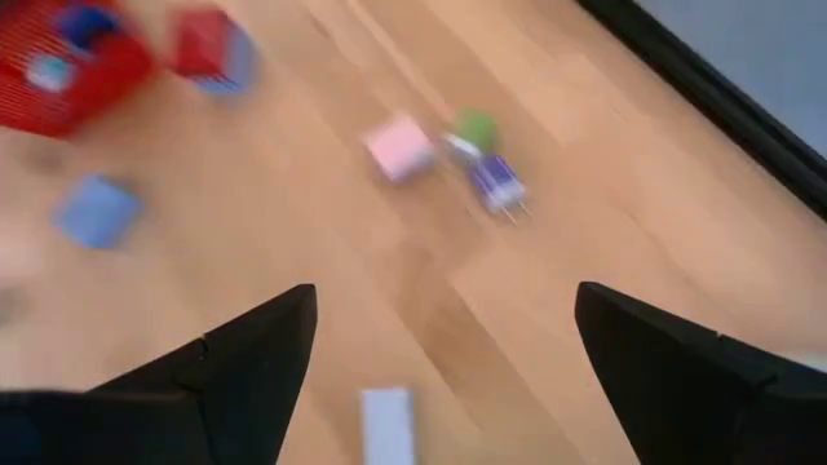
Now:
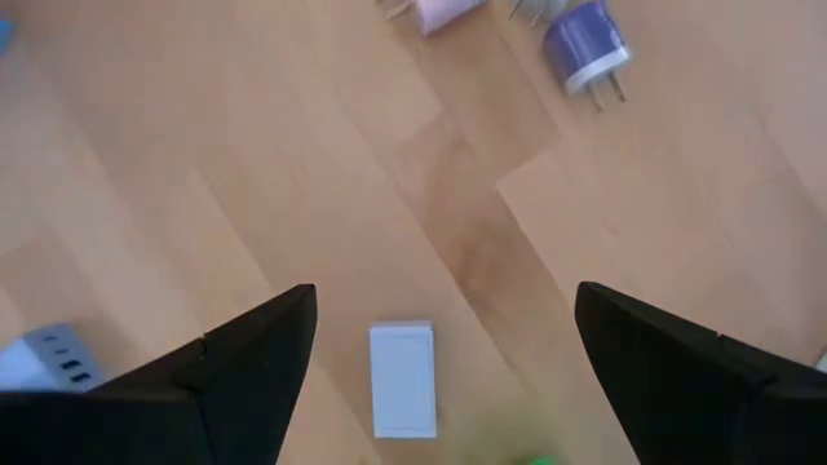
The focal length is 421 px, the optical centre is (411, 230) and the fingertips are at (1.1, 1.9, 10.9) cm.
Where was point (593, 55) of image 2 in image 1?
[497, 183]
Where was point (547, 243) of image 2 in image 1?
[495, 325]
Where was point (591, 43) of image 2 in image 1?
[494, 176]
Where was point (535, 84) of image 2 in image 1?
[471, 212]
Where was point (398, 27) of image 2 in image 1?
[375, 182]
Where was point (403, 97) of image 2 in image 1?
[381, 226]
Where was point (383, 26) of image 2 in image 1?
[365, 181]
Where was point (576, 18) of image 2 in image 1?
[484, 167]
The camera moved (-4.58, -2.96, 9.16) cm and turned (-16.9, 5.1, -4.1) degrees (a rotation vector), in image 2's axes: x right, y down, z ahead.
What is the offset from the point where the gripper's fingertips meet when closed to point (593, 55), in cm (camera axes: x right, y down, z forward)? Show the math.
Same point in image 1: (497, 183)
Lens distortion: small
With the camera's turn undone = (497, 183) rotated by (16.9, -5.1, 4.1) degrees = (471, 56)
Parallax in x = 471 - 593 = -122 px
Pixels from centre = 471 - 411 = 60 px
Depth = (focal length * move right - pixels from centre * move ahead) / parallax = (421 * (-4.58) - 60 * 9.16) / (-122) = (-1928.18 - 549.6) / (-122) = -2477.78 / (-122) = 20.3 cm
Right of the camera = (x - centre x) * depth / focal length = (593 - 411) * 20.3 / 421 = 8.8 cm
Down from the camera = (y - centre y) * depth / focal length = (55 - 230) * 20.3 / 421 = -8.4 cm
From the fingertips = (right, down, depth) - fingertips = (8.8, -8.4, 20.3) - (1.1, 1.9, 10.9) = (7.7, -10.3, 9.4) cm
Between the fingers? no
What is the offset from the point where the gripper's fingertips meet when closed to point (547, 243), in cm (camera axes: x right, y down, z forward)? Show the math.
Same point in image 1: (495, 325)
Lens distortion: small
With the camera's turn undone = (495, 325) rotated by (16.9, -5.1, 4.1) degrees = (453, 203)
Parallax in x = 453 - 547 = -94 px
Pixels from centre = 453 - 411 = 42 px
Depth = (focal length * move right - pixels from centre * move ahead) / parallax = (421 * (-4.58) - 42 * 9.16) / (-94) = (-1928.18 - 384.72) / (-94) = -2312.9 / (-94) = 24.6 cm
Right of the camera = (x - centre x) * depth / focal length = (547 - 411) * 24.6 / 421 = 7.9 cm
Down from the camera = (y - centre y) * depth / focal length = (243 - 230) * 24.6 / 421 = 0.8 cm
From the fingertips = (right, down, depth) - fingertips = (7.9, 0.8, 24.6) - (1.1, 1.9, 10.9) = (6.8, -1.1, 13.7) cm
Between the fingers? no
